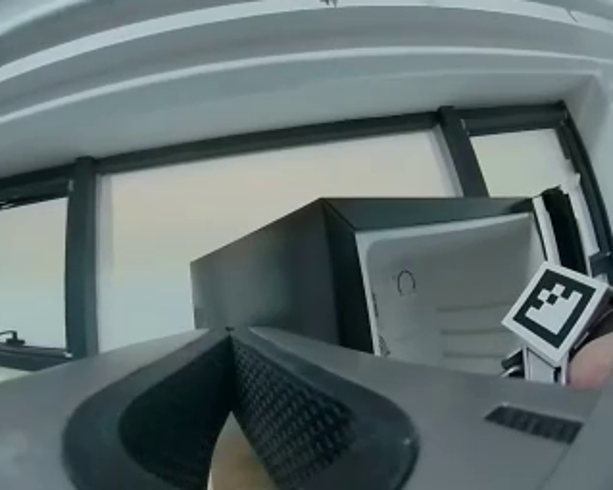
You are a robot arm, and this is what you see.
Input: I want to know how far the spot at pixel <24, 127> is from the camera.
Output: about 28.6 inches
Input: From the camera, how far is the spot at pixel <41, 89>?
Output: about 27.9 inches
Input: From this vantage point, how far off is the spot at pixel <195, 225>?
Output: about 43.1 inches
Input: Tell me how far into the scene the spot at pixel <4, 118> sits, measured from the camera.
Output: about 27.3 inches
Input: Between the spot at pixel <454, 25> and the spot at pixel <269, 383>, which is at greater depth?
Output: the spot at pixel <454, 25>
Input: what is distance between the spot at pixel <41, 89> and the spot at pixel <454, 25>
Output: about 67.3 inches
